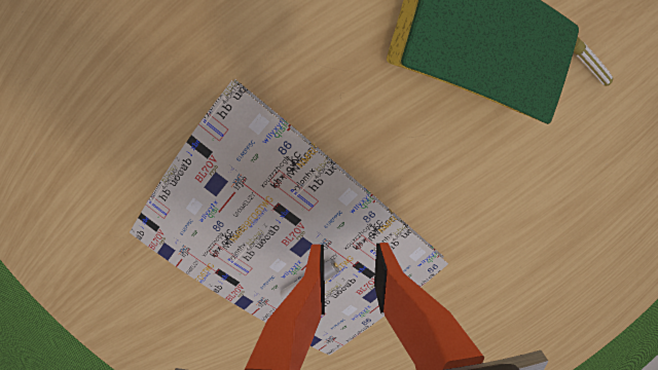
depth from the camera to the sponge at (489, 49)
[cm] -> 13.9 cm, roughly.
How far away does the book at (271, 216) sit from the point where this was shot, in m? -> Roughly 0.198 m.
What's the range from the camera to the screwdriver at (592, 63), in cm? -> 16.6 cm or so.
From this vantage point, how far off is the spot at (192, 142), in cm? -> It's roughly 17.6 cm from the lens.
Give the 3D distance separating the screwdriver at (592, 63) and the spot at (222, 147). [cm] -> 25.2 cm
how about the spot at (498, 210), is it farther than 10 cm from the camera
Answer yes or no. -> yes
